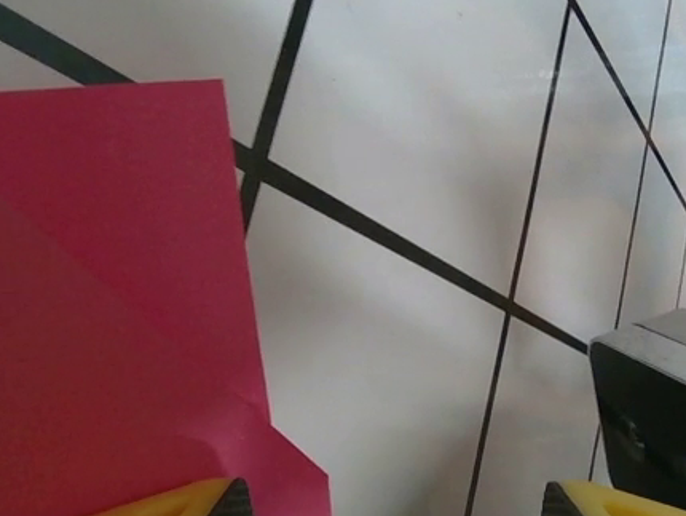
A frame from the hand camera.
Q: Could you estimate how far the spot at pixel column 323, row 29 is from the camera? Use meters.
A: 0.114 m
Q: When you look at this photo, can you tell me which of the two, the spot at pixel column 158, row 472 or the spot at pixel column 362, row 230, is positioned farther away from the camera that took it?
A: the spot at pixel column 362, row 230
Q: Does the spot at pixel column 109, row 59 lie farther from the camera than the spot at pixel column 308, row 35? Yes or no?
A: no
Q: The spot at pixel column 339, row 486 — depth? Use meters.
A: 0.126 m
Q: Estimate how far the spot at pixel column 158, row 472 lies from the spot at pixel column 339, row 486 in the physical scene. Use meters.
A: 0.049 m
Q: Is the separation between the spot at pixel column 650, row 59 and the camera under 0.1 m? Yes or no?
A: no
